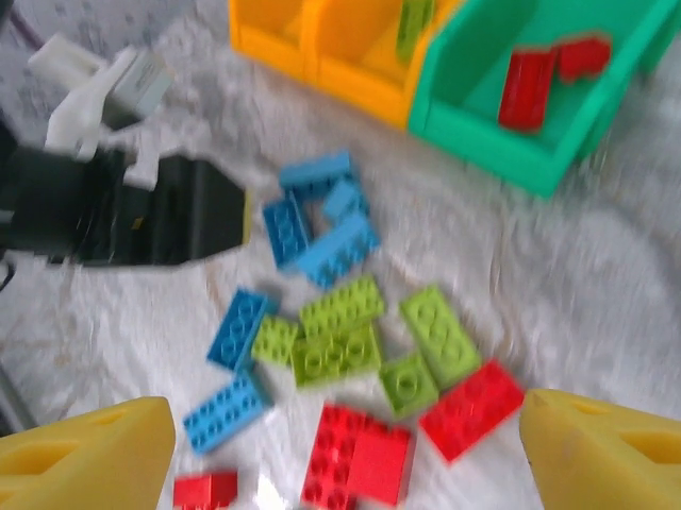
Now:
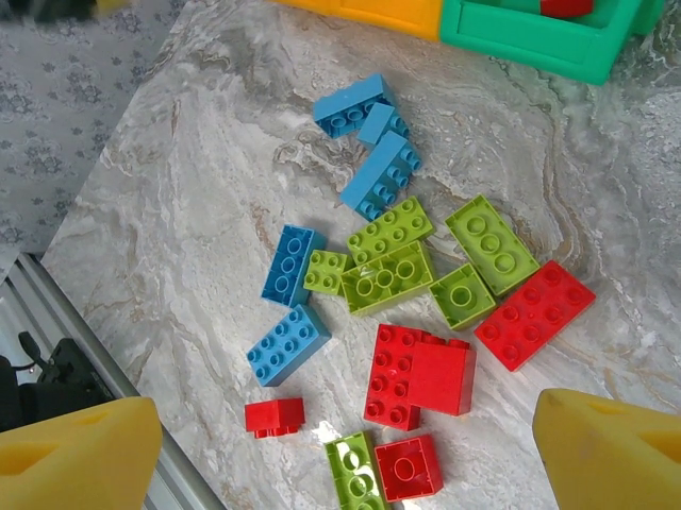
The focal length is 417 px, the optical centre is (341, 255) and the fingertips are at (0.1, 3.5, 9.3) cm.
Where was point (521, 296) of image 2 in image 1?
[463, 391]
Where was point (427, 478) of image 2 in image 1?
out of view
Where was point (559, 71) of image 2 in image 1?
[510, 178]
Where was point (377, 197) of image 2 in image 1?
[333, 269]
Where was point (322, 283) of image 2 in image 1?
[271, 351]
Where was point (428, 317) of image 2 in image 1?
[373, 399]
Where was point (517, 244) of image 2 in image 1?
[462, 336]
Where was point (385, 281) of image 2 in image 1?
[334, 358]
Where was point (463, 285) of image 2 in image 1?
[409, 372]
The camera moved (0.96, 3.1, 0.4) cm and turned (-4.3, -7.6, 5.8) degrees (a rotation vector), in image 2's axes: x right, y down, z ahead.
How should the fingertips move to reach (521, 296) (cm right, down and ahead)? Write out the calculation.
Match in image 1: (463, 391)
Lens distortion: small
With the camera's turn undone = (463, 391) rotated by (4.3, 7.6, -5.8) degrees = (535, 347)
Shift in y = 347 − 296 = 51 px
Pixels from centre = 347 − 255 = 92 px
Depth = (focal length × move down − pixels from centre × move ahead) / shift = (417 × 3.1 − 92 × 0.4) / 51 = (1292.7 − 36.8) / 51 = 1255.9 / 51 = 24.6 cm
Right of the camera = (x − centre x) × depth / focal length = (521 − 341) × 24.6 / 417 = 10.6 cm
Down from the camera = (y − centre y) × depth / focal length = (296 − 255) × 24.6 / 417 = 2.4 cm
Offset = (right, down, depth) − fingertips = (10.6, 2.4, 24.6) − (0.1, 3.5, 9.3) = (10.5, -1.1, 15.3) cm
Would closing now pinch that exact spot? no
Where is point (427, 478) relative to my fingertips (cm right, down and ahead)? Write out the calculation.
Match in image 1: out of view, so can't triangulate
Depth ≈ 24.6 cm
Right of the camera = (x − centre x) × depth / focal length = (427 − 341) × 24.6 / 417 = 5.1 cm
Down from the camera = (y − centre y) × depth / focal length = (478 − 255) × 24.6 / 417 = 13.2 cm
Offset = (right, down, depth) − fingertips = (5.1, 13.2, 24.6) − (0.1, 3.5, 9.3) = (5.0, 9.7, 15.3) cm
Would closing now pinch that exact spot? no
